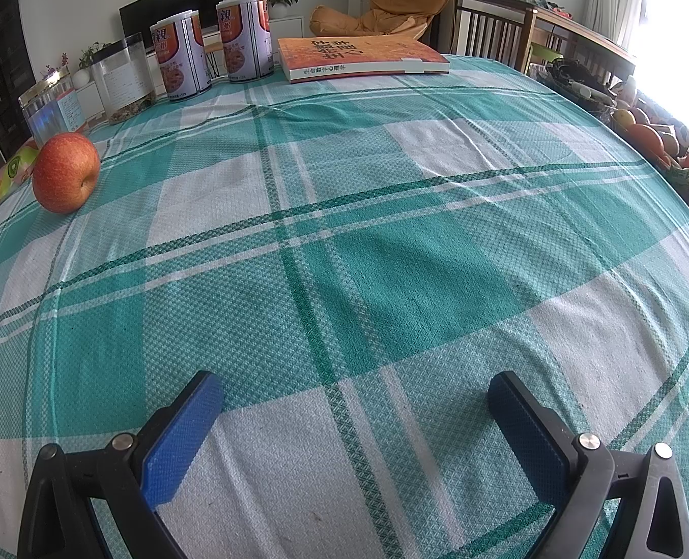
depth from camera for the surface at (346, 290)
Give it in cm.
=> 13.5cm
Please compare the surface at (536, 444) and the surface at (182, 131) and say which is nearer to the camera.
=> the surface at (536, 444)
whether the surface at (433, 44) is farther from the viewer than the surface at (391, 53)
=> yes
how far away is the surface at (346, 290) from the surface at (536, 444)
Give it in cm.
=> 9.6cm
How far is the surface at (391, 53) away from the surface at (121, 370) in cm?
=> 41.9cm
i need the depth for the surface at (249, 123)
Give it in cm.
=> 24.2cm
Give the depth of the surface at (121, 370) relative to the camera. Give it in cm.
=> 11.2cm
